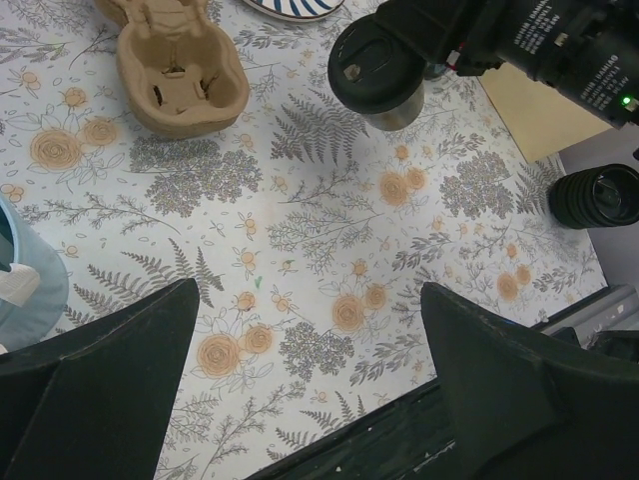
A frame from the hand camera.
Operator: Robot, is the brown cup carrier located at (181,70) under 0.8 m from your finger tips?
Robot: Yes
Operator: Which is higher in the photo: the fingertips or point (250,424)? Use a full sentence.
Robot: The fingertips are higher in the photo.
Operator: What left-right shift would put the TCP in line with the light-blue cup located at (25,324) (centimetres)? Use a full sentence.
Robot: Compared with the fingertips, the light-blue cup located at (25,324) sits off to the side by 18.8 cm to the left.
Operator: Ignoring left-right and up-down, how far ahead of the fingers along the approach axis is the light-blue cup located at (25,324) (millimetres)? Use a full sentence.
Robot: The approach depth from the fingertips to the light-blue cup located at (25,324) is about 39 mm.
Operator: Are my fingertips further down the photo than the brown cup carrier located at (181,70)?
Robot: Yes.
